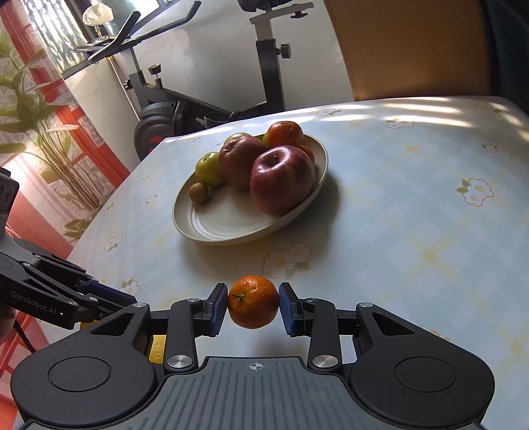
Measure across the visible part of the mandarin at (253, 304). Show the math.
True span: about 3.1 cm
Opposite edges: (253, 276), (253, 329)
Apparent span = 329 - 276 = 53 px
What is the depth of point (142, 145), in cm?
110.4
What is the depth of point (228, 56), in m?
0.930
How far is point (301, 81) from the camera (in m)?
0.946
